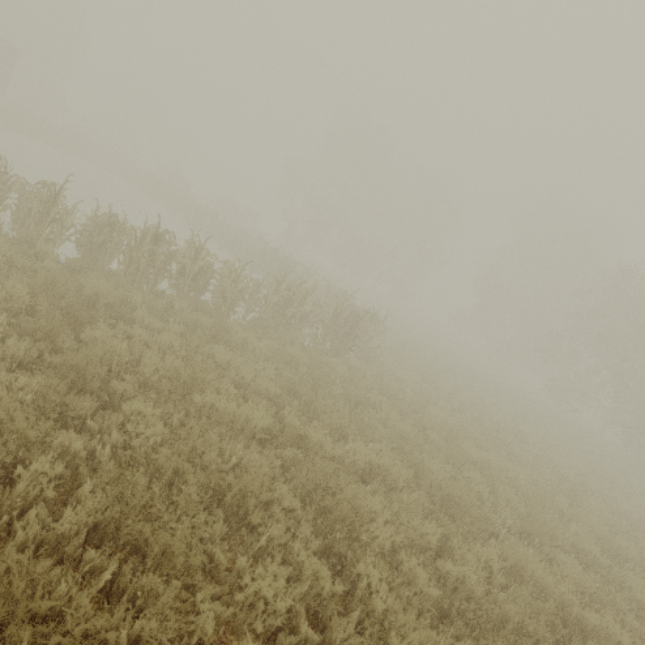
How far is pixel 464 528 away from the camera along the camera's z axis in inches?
259

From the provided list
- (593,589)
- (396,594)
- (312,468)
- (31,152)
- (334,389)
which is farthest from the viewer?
(31,152)

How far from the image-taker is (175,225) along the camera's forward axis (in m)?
26.5

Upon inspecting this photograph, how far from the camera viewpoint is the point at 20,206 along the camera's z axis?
30.8 feet

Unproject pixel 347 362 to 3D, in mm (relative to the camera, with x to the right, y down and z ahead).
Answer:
(685, 1121, 12255)

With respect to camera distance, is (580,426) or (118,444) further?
(580,426)

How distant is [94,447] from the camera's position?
4.38 m

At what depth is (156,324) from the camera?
770 centimetres

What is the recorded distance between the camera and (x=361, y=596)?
4.32 metres

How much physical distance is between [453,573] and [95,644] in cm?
400

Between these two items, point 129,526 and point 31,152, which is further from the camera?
point 31,152

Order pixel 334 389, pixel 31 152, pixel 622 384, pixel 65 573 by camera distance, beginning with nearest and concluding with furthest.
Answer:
pixel 65 573 → pixel 334 389 → pixel 622 384 → pixel 31 152

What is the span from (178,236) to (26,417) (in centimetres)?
2036

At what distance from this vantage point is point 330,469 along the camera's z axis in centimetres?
584

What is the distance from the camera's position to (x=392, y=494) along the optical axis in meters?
6.09

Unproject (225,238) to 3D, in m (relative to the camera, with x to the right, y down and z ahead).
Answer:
(-5.86, -5.06, 24.27)

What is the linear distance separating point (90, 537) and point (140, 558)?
0.55 meters

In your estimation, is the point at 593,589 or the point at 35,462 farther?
the point at 593,589
